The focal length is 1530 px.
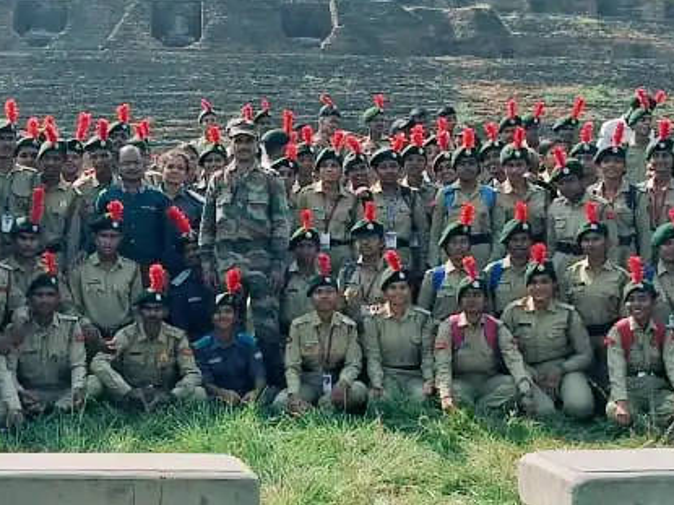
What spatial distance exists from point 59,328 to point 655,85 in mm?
14798

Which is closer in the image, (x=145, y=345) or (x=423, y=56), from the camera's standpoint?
(x=145, y=345)

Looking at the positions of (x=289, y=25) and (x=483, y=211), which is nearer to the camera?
(x=483, y=211)

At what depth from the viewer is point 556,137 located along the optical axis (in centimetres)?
1212

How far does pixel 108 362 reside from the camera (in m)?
7.46

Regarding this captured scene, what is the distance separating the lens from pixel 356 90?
65.6ft

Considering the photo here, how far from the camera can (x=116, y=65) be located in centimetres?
2026

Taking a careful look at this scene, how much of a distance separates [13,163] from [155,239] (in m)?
1.08

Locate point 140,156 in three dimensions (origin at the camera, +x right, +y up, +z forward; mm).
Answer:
(-1071, 521, 8289)

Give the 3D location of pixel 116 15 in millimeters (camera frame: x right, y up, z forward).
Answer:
(-3217, 3457, 22035)

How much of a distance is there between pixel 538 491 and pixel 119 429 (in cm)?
329

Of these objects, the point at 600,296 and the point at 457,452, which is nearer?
the point at 457,452

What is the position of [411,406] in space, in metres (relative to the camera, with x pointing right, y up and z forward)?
(0.35, -0.73, 7.42)

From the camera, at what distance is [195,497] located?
3598mm

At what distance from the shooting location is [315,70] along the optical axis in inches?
809

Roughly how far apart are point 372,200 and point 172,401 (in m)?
1.83

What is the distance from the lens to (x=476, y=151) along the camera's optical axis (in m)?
9.06

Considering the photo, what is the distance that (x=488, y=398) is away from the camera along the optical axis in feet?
25.0

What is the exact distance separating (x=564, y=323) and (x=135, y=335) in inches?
84.0

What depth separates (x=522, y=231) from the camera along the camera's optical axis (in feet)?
26.5

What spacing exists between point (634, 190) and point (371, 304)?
1754 millimetres

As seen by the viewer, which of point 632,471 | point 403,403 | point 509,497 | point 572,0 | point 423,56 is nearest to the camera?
point 632,471

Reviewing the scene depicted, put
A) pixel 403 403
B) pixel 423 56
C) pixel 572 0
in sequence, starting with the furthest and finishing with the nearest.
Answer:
pixel 572 0 > pixel 423 56 > pixel 403 403
